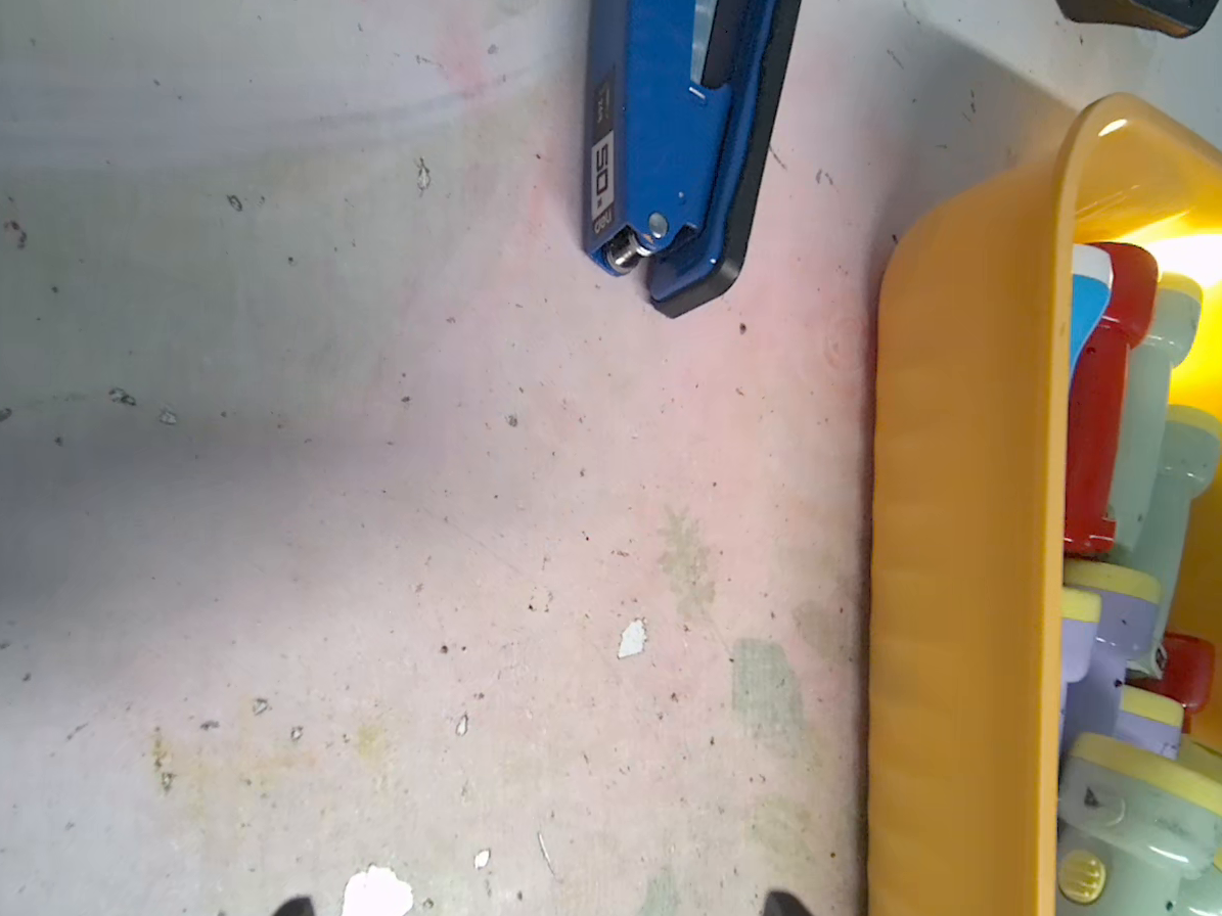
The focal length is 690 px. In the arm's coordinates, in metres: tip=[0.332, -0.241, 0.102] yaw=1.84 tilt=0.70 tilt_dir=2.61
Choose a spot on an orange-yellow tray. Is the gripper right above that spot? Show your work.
Orange-yellow tray: pixel (958, 601)
Where the gripper would land: (352, 733)
Offset right in the image ≈ 0.180 m
Offset up in the image ≈ 0.024 m
Image right, in the arm's axes = (cos(yaw), sin(yaw)) = (cos(1.84), sin(1.84)) = (-0.266, 0.964)
Image up, in the arm's axes = (-sin(yaw), cos(yaw)) = (-0.964, -0.266)
Move = offset right · image right + offset up · image up = 0.180 · (-0.266, 0.964) + 0.024 · (-0.964, -0.266) = (-0.071, 0.167) m
New position = tip + move = (0.332, -0.241) + (-0.071, 0.167) = (0.261, -0.074) m
Distance to move = √((-0.071)² + 0.167²) = 0.181 m
Lined up (within 0.02 m)? 0.181 ≥ 0.02, so no
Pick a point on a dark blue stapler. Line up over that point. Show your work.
Dark blue stapler: pixel (682, 71)
Where the gripper would land: (352, 733)
Offset right in the image ≈ 0.078 m
Offset up in the image ≈ 0.160 m
Image right, in the arm's axes = (cos(yaw), sin(yaw)) = (cos(1.84), sin(1.84)) = (-0.266, 0.964)
Image up, in the arm's axes = (-sin(yaw), cos(yaw)) = (-0.964, -0.266)
Move = offset right · image right + offset up · image up = 0.078 · (-0.266, 0.964) + 0.160 · (-0.964, -0.266) = (-0.175, 0.033) m
New position = tip + move = (0.332, -0.241) + (-0.175, 0.033) = (0.157, -0.208) m
Distance to move = √((-0.175)² + 0.033²) = 0.178 m
Lined up before moving (within 0.02 m)? 0.178 ≥ 0.02, so no
